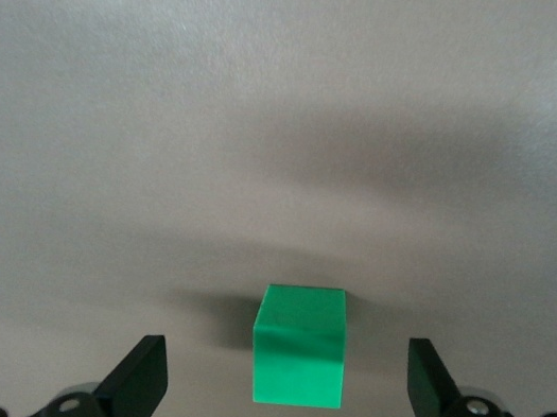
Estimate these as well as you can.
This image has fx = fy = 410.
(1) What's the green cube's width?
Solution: 3.4 cm.
